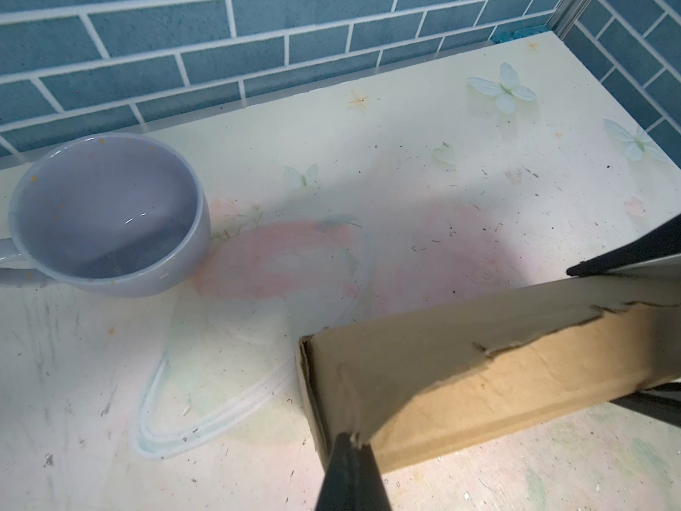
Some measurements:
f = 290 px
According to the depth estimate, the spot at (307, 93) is 0.40 m from the camera.
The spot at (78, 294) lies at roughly 0.26 m from the camera.
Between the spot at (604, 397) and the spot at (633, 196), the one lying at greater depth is the spot at (633, 196).
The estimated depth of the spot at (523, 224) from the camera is 0.37 m.
